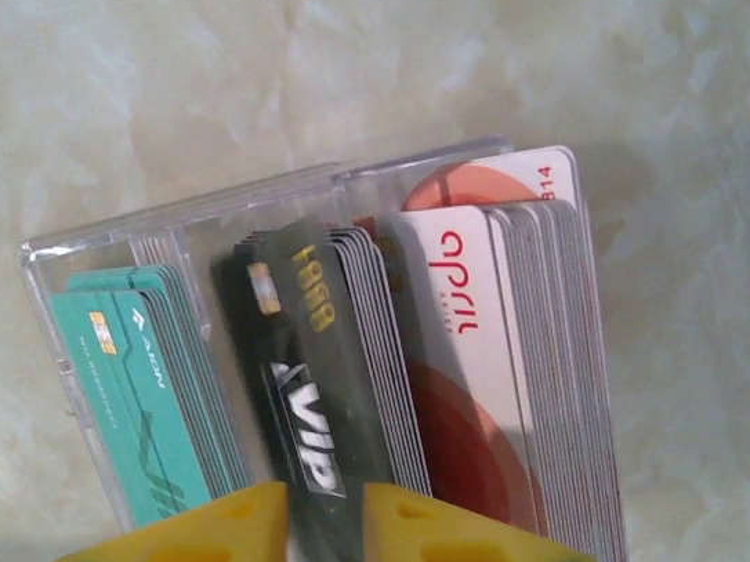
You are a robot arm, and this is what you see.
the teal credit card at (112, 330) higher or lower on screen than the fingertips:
higher
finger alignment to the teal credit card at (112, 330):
4.9 centimeters left / 1.3 centimeters up
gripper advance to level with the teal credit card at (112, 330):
4.1 centimeters
